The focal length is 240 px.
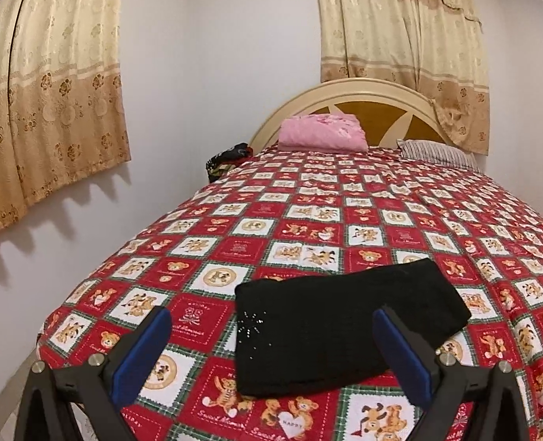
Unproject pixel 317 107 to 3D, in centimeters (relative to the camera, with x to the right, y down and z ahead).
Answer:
(35.9, -88.4, 172.2)

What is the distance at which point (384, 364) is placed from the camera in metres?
0.21

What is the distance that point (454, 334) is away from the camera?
235 mm

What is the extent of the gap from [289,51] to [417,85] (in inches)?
41.87

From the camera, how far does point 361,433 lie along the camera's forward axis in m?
0.15

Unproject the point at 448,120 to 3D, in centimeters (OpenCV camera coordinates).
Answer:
(140.8, -83.2, 142.8)

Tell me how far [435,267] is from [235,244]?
1.230 ft

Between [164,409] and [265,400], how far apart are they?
0.11 metres

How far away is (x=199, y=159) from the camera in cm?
210.9

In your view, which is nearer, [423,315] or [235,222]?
[423,315]

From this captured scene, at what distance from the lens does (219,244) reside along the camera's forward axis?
0.49 meters

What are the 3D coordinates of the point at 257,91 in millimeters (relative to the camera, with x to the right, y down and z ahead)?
(-111, -1081, 1818)

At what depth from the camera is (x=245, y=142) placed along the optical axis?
2004 mm

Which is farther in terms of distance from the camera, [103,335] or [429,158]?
[429,158]

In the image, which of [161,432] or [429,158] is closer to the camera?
[161,432]

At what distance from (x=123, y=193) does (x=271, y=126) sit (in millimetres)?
1231

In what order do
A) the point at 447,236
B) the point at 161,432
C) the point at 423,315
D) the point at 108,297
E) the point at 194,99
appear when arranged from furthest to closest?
1. the point at 194,99
2. the point at 447,236
3. the point at 108,297
4. the point at 423,315
5. the point at 161,432

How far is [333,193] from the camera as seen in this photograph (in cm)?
76.2

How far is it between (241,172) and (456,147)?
5.655 feet

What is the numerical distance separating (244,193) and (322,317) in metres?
0.57

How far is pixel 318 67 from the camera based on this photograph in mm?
1634

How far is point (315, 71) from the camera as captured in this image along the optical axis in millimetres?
1654

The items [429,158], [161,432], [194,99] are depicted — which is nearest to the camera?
[161,432]
